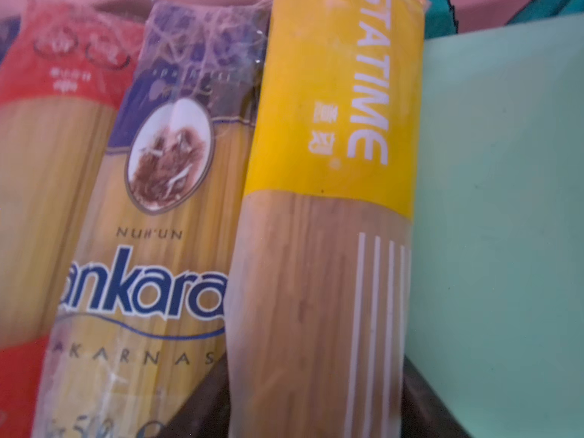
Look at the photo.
If they were exactly equal in size, which would fill more of the frame: the red pack seen at [21, 172] or the yellow pack seen at [328, 219]?
[1] the red pack [2] the yellow pack
=> 2
If the two were slid sideways, each keeping its distance from the camera, until they overlapped in the picture, which of the yellow pack seen at [328, 219] or the red pack seen at [21, 172] would be partly hidden?
[1] the red pack [2] the yellow pack
=> 1
To bring the Ankara pack seen at [155, 259] within the gripper's grasp, should the gripper travel toward the camera image's right side?
[1] yes [2] no
=> 2
If the arm picks up the red pack seen at [21, 172] and sets it down on the Ankara pack seen at [155, 259], is its sideways motion in the image rightward?
[1] yes [2] no
=> 1
Which direction, right or left, would you tug the red pack seen at [21, 172] to get it nearer the middle of the image?
[1] left [2] right
=> 2
